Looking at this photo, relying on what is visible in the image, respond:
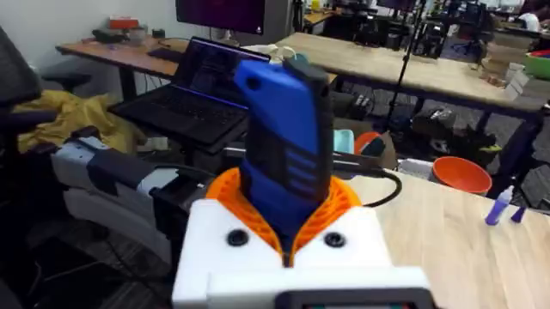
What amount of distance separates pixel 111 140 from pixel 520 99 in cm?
211.1

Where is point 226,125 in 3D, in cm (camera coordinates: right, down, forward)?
(-14.4, -6.6, 86.1)

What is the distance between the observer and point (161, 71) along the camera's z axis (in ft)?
5.094

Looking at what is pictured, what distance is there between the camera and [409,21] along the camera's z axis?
3458 mm

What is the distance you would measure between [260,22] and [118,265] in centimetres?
136.7

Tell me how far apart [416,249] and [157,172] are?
49.1 centimetres

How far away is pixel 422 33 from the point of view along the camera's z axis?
2.244 metres

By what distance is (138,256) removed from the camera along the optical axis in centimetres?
149.9

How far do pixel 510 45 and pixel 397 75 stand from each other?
2.398 feet

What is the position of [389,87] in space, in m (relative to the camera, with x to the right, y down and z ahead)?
(0.641, -0.364, 1.818)

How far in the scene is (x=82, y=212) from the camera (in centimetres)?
44.8

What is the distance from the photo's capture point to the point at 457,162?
900 mm

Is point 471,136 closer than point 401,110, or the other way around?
point 471,136

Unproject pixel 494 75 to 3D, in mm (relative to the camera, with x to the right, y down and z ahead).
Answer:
(1372, -477, 1995)

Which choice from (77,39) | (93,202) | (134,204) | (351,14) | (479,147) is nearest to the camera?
(134,204)

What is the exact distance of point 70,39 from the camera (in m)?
1.768

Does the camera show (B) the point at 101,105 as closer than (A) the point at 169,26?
Yes

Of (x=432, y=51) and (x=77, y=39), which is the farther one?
(x=432, y=51)

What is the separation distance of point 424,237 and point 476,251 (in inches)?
3.93

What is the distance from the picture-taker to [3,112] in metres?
1.052

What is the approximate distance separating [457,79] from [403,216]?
5.386ft

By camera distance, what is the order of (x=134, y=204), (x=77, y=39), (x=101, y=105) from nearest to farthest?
(x=134, y=204) < (x=101, y=105) < (x=77, y=39)

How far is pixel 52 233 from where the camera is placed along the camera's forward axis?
1.541 meters
